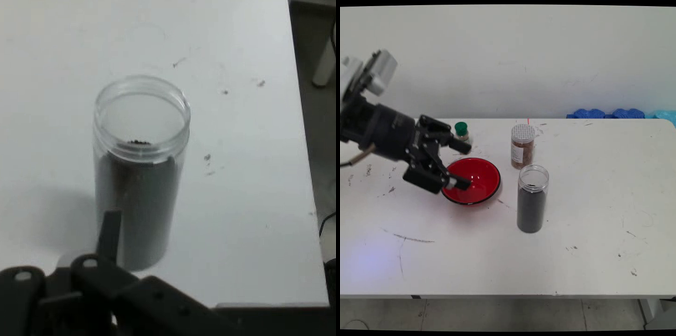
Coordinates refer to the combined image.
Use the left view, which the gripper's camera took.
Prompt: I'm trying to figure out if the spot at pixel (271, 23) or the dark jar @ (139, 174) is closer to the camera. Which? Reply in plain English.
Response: Between the dark jar @ (139, 174) and the spot at pixel (271, 23), the nearer to the camera turns out to be the dark jar @ (139, 174).

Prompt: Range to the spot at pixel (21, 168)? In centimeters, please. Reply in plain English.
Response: The distance from the camera to the spot at pixel (21, 168) is 49.6 centimeters.

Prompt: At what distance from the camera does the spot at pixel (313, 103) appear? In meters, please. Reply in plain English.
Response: From where the picture was taken, the spot at pixel (313, 103) is about 1.353 meters away.

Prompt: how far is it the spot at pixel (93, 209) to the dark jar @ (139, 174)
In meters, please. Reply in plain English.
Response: A string stretched from the spot at pixel (93, 209) to the dark jar @ (139, 174) would measure 0.162 meters.

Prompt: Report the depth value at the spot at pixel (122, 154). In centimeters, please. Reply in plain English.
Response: In camera coordinates, the spot at pixel (122, 154) has a depth of 31.3 centimeters.

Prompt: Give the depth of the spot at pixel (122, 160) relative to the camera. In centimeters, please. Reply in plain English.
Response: The spot at pixel (122, 160) appears at a camera distance of 31.9 centimeters.

